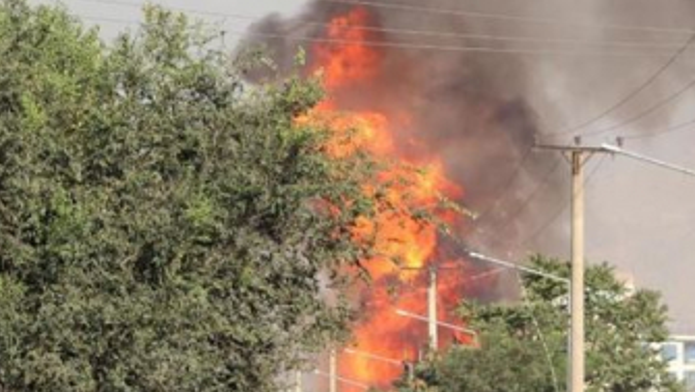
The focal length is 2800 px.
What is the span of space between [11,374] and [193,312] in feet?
9.87

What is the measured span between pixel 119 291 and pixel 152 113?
12.3ft

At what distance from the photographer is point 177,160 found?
43744 mm

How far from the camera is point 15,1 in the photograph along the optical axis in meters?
44.4

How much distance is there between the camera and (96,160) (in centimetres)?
4280

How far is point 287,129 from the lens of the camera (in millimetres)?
44833

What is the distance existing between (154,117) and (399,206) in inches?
221

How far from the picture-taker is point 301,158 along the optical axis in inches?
1769

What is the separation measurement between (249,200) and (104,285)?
3498 mm

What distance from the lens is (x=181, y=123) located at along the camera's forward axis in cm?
4430

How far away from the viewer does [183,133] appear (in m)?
44.1

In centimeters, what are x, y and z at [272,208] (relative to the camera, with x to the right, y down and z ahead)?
(-118, 20, 4432)

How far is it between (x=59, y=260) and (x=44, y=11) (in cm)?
489

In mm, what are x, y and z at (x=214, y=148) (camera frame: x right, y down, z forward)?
(-2101, -755, 44336)

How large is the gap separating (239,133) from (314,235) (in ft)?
6.76

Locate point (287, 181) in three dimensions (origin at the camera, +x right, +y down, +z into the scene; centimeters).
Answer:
(-96, -23, 4475)

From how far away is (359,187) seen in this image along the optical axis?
1807 inches

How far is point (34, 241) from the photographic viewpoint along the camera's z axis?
4201 cm
